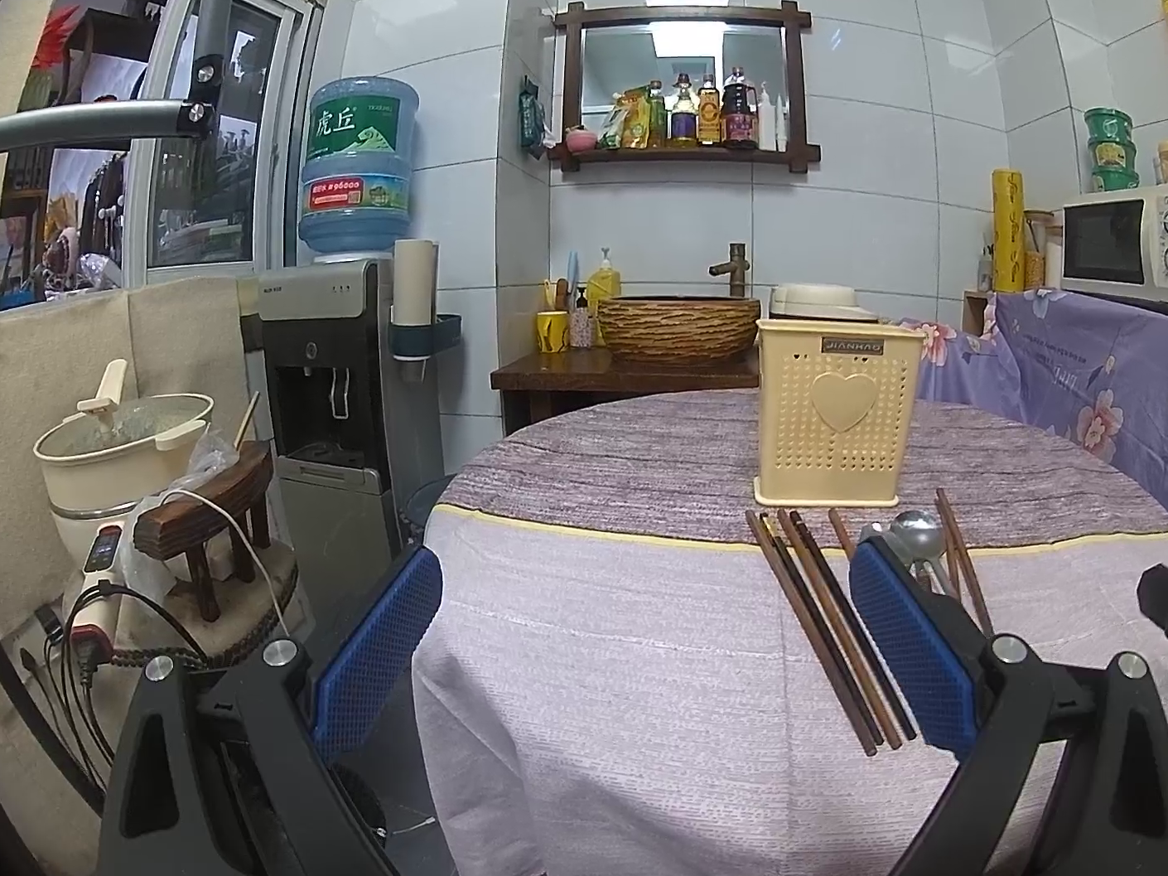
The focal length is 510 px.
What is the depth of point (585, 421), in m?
0.681
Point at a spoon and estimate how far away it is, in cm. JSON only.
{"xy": [919, 539], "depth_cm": 32.9}
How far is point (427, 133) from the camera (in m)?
1.018
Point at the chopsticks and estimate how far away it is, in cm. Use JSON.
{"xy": [821, 634], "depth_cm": 25.8}
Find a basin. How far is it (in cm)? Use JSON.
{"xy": [678, 327], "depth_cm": 104.4}
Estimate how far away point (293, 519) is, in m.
0.957
